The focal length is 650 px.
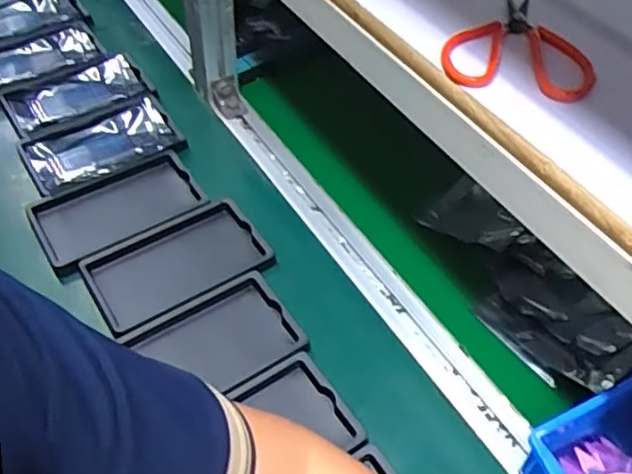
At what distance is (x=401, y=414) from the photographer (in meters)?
0.53

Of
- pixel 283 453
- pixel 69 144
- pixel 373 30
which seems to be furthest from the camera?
pixel 69 144

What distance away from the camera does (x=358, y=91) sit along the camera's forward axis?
0.72m

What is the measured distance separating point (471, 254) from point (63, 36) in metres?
0.56

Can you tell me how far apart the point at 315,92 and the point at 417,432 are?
411 mm

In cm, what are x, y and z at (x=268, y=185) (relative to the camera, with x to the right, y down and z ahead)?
(-4.9, -5.3, 68.1)

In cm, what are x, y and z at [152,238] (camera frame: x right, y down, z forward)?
(-15.7, 0.1, 63.1)

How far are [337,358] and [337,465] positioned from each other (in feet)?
0.68

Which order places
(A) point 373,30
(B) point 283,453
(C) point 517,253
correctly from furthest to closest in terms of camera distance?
1. (C) point 517,253
2. (A) point 373,30
3. (B) point 283,453

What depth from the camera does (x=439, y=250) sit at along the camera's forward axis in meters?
0.68

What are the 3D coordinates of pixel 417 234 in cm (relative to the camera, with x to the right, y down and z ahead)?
(10.7, -0.2, 68.8)

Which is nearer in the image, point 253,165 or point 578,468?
point 578,468

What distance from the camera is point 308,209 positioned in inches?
26.53

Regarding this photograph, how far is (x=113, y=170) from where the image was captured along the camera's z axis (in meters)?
0.68

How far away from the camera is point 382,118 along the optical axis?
0.70 metres

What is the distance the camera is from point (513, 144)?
1.358ft

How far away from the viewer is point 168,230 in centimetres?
63.7

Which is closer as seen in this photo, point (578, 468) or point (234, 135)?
point (578, 468)

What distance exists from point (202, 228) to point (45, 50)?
13.58 inches

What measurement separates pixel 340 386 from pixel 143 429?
0.28 m

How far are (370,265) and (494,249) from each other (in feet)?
0.40

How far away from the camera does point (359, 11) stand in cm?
49.7

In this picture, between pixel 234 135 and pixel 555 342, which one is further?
pixel 234 135
